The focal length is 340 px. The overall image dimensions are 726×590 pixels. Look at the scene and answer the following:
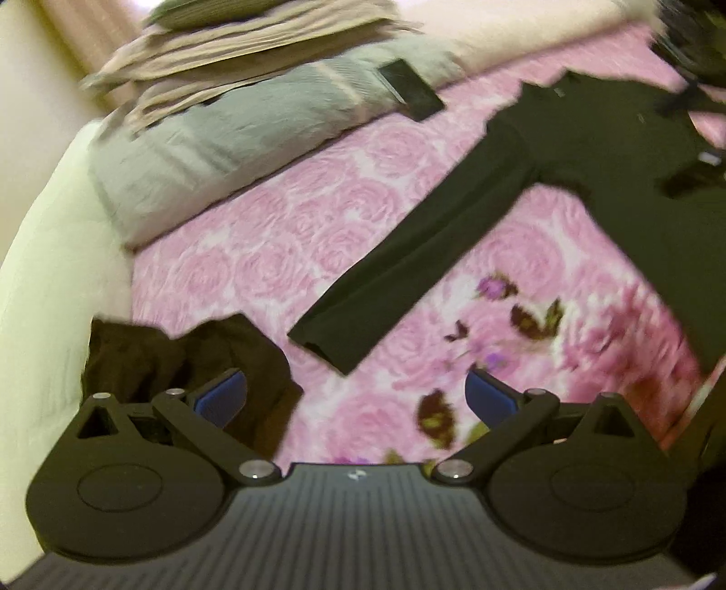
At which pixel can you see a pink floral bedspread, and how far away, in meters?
(317, 226), 0.524 meters

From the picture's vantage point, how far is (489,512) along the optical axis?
0.049m

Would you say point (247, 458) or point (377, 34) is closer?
point (247, 458)

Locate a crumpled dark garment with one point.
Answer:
[181, 354]

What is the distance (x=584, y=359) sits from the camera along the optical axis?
314mm

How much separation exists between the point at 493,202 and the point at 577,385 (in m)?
0.271

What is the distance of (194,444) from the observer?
0.068m

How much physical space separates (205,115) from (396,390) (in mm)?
594

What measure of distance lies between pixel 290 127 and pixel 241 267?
0.279 m

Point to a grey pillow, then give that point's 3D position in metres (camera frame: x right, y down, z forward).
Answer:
(249, 132), at (-0.208, -0.309, 0.551)

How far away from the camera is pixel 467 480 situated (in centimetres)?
5.9

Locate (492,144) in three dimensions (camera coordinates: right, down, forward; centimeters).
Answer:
(22.2, -26.4, 50.6)

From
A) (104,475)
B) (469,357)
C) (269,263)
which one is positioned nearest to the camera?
(104,475)

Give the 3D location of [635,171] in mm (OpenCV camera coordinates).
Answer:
(457, -213, 398)

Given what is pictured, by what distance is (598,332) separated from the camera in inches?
12.64

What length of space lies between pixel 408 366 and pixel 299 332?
143 mm

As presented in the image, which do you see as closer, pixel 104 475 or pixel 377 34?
pixel 104 475

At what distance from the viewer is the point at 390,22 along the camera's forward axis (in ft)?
1.936

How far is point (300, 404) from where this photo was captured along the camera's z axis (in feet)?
1.253

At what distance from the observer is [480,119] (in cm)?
56.3
